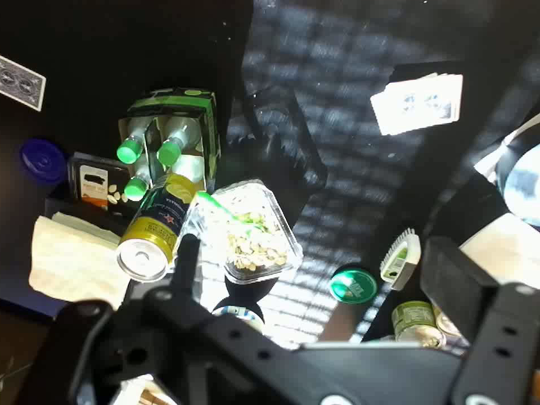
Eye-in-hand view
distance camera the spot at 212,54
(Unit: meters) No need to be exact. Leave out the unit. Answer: 0.59
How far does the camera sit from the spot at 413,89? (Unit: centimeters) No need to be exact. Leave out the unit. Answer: 59
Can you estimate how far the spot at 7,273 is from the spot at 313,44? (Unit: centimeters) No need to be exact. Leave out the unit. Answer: 83
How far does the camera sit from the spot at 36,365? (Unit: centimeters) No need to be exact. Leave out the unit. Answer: 8
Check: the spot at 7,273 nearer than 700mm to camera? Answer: no
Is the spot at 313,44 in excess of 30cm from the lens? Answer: yes
